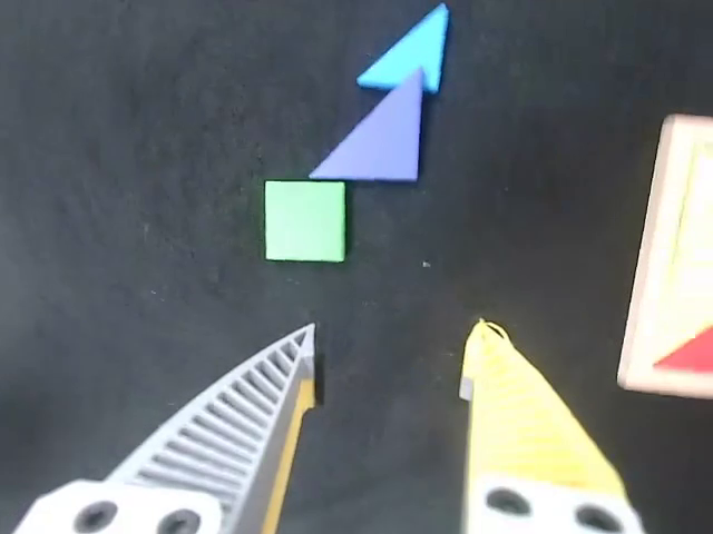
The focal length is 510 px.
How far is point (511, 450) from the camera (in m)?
0.09
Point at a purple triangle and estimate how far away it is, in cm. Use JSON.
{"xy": [382, 142], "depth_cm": 21.9}
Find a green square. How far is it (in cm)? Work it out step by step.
Position in the image: (305, 221)
Edges: (264, 221), (345, 221)
Span in pixels = 345 - 264 = 81 px
True span ~ 3.6 cm
Distance from the camera = focal length * true span / span in pixels = 510 * 3.6 / 81 = 22.7 cm
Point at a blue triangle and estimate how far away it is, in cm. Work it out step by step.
Position in the image: (412, 53)
Edges: (398, 41), (439, 86)
Span in pixels = sqrt((439 - 398)**2 + (86 - 41)**2) = 61 px
True span ~ 2.5 cm
Distance from the camera = focal length * true span / span in pixels = 510 * 2.5 / 61 = 20.9 cm
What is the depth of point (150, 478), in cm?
8.0
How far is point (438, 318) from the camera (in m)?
0.23
